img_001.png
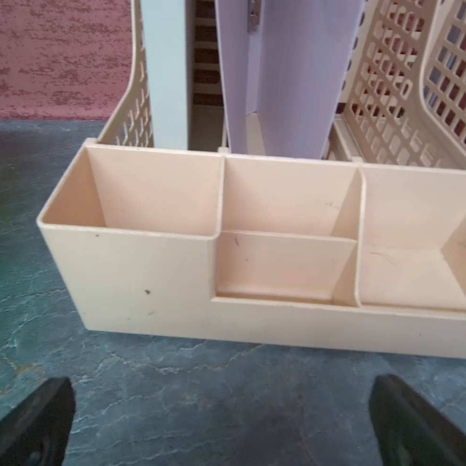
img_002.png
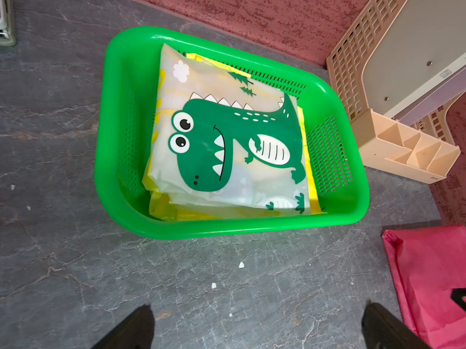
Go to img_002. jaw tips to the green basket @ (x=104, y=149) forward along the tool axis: 15 centimetres
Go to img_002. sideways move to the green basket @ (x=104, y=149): Left by 15 centimetres
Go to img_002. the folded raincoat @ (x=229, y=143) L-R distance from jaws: Left by 4 centimetres
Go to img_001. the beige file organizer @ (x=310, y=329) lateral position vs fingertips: Right by 5 centimetres
